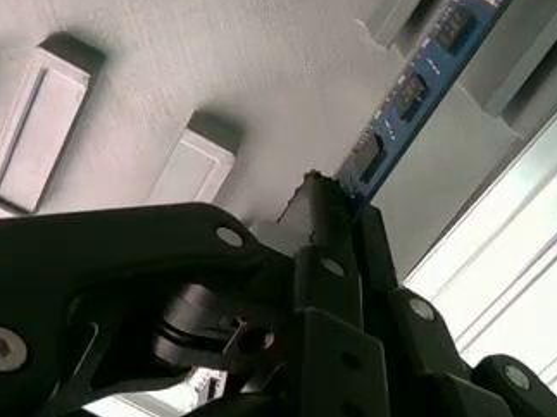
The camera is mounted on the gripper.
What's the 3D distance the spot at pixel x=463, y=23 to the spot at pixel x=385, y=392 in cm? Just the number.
8.8
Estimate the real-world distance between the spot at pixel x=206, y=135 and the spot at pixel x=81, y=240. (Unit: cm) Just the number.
11.2
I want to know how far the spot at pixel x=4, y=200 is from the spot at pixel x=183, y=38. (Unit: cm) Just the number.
7.7
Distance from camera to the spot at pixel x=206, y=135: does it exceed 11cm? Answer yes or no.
yes
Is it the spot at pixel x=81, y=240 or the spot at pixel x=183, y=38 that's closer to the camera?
spot at pixel x=81, y=240
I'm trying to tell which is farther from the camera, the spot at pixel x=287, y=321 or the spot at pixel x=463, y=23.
spot at pixel x=463, y=23
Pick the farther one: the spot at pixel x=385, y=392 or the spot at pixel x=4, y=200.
spot at pixel x=4, y=200
